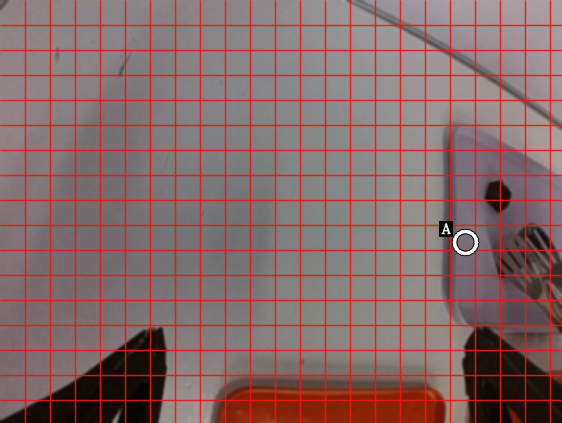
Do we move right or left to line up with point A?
Right

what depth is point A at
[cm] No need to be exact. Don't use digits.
Thirty-two centimetres

